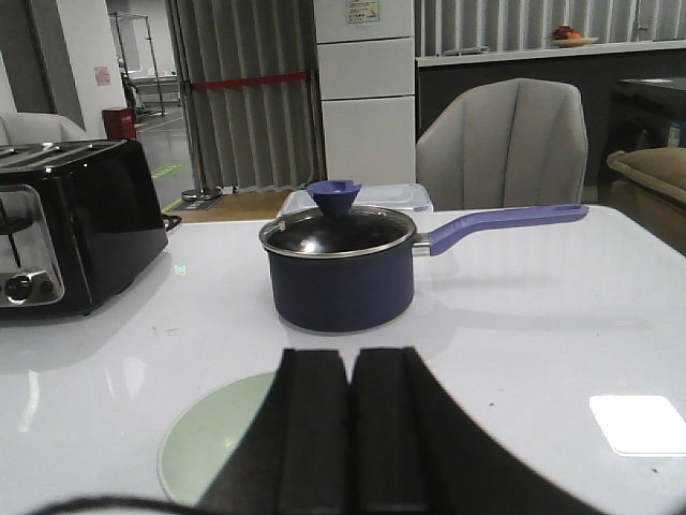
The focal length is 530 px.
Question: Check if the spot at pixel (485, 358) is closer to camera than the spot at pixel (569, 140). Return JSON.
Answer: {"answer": true}

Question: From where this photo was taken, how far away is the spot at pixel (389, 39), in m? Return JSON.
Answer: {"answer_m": 3.03}

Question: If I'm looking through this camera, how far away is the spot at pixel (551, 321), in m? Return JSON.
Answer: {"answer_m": 0.54}

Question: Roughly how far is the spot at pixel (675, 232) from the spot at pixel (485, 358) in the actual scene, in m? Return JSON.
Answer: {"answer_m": 1.10}

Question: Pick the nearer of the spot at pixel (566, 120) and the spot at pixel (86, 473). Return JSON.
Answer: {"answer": "spot at pixel (86, 473)"}

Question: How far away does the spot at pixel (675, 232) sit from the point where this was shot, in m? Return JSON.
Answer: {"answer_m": 1.32}

